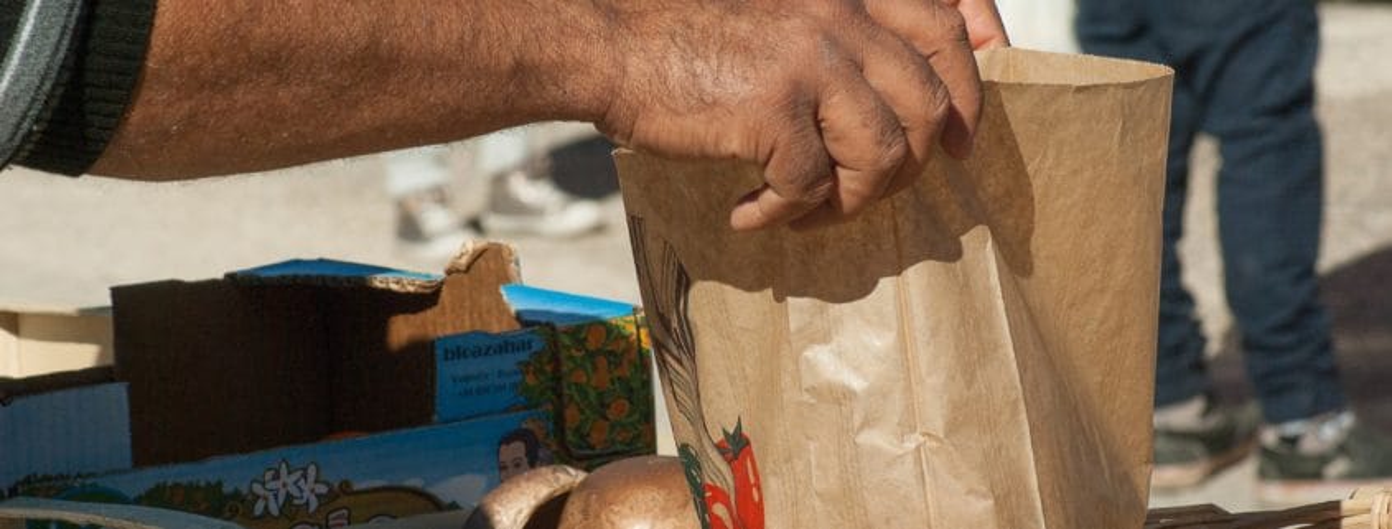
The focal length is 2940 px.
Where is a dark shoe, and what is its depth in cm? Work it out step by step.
Location: (1203, 445)
Endpoints: (1150, 475), (1257, 414)
Size in the image = sqrt((1257 - 1150)**2 + (475 - 414)**2) = 123 px
Physical size ~ 17.0 cm
Depth = focal length * physical size / size in the image = 2940 * 17.0 / 123 = 406.3 cm
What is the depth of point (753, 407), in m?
1.967
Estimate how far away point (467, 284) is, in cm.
243.7
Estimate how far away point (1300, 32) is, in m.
3.785
